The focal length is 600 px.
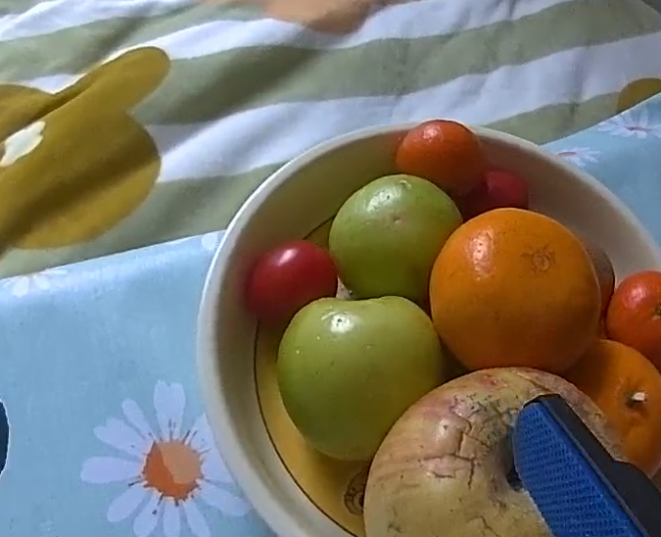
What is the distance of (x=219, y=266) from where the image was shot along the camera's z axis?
206 mm

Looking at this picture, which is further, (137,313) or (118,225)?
(118,225)

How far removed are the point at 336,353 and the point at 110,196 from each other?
1.140 feet

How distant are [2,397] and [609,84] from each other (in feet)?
2.132

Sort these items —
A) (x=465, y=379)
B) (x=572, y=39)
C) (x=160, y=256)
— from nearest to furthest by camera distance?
(x=465, y=379) → (x=160, y=256) → (x=572, y=39)

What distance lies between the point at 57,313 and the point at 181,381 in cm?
5.9

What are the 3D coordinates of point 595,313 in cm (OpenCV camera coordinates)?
(8.3, 1.5, 17.6)

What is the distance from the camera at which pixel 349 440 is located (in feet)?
0.589

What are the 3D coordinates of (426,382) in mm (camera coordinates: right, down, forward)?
(30, 35, 181)

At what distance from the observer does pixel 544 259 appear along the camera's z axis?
0.173 meters

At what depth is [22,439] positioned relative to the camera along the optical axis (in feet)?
0.647

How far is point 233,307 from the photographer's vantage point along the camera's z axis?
0.209 metres

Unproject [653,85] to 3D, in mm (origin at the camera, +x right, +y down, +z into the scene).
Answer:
(383, -202, 610)

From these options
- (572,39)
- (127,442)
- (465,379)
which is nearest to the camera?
(465,379)

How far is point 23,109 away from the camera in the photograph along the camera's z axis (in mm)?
503

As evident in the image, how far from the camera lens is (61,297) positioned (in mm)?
230

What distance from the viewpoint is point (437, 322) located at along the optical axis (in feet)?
0.602

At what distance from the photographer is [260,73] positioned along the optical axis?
55.0 cm

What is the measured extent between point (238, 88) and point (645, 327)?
431 mm

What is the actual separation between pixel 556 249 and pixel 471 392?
0.186ft

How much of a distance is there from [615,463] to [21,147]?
1.665 ft

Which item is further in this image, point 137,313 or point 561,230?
point 137,313

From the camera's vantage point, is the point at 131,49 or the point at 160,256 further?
the point at 131,49
